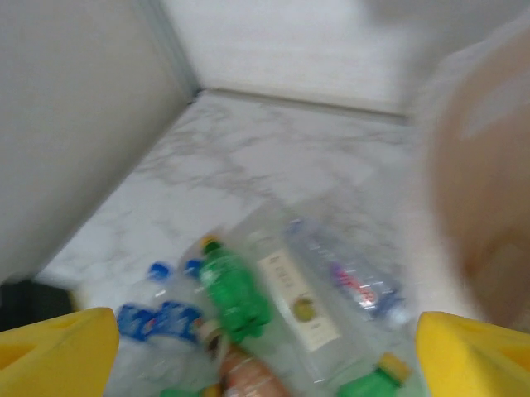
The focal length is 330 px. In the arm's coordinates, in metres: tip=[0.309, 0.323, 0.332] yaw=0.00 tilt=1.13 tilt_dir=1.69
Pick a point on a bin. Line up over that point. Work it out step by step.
Bin: at (489, 198)
Where the gripper would land: below the image
Offset right in the image ≈ 0.142 m
Offset up in the image ≈ 0.131 m
Image right, in the arm's axes = (cos(yaw), sin(yaw)) = (cos(0.00), sin(0.00)) = (1.000, 0.000)
Image up, in the arm's axes = (-sin(yaw), cos(yaw)) = (0.000, 1.000)
Move = offset right × image right + offset up × image up = 0.142 × (1.000, 0.000) + 0.131 × (0.000, 1.000) = (0.142, 0.131) m
Target = tip + move = (0.309, 0.323) + (0.142, 0.131) = (0.451, 0.454) m
Distance to move = √(0.142² + 0.131²) = 0.193 m
Lined up already (within 0.02 m)? 0.193 ≥ 0.02, so no
